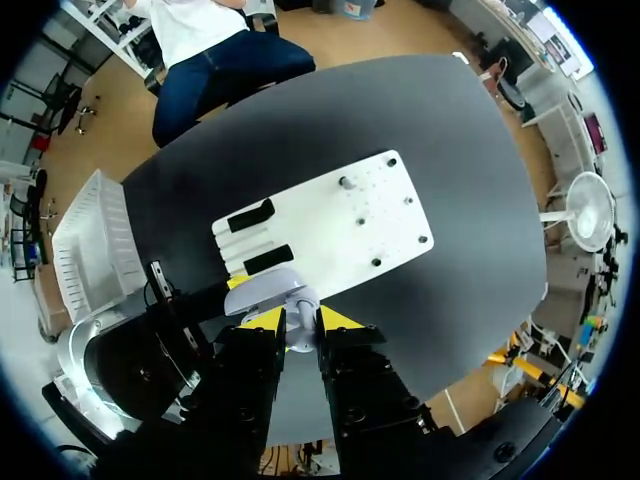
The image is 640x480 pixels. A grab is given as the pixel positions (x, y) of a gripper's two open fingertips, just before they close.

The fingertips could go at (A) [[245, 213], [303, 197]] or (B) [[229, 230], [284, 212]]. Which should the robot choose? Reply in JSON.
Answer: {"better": "B", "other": "finger_hits_object"}

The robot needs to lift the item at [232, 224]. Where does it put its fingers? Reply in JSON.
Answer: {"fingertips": [[249, 203], [260, 232]]}

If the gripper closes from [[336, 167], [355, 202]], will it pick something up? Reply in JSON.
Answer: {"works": true}

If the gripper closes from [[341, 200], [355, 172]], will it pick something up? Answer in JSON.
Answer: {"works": true}

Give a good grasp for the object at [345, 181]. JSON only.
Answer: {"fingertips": [[342, 196], [350, 174]]}

